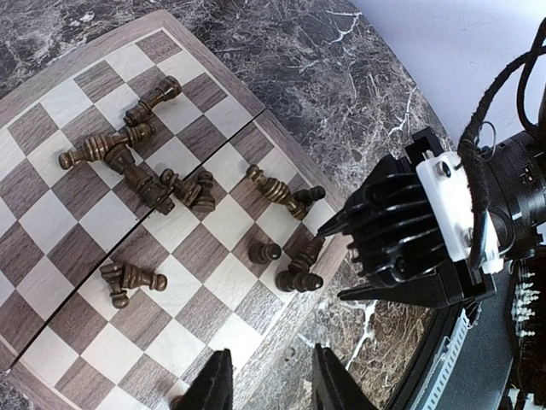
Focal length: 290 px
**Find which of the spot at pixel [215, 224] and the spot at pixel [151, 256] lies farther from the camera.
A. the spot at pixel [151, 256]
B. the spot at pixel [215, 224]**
B.

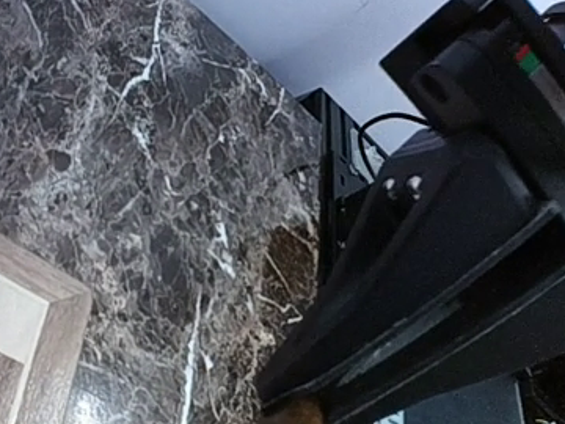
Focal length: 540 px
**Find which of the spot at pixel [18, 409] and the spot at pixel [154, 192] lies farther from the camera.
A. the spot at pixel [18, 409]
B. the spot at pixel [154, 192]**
B.

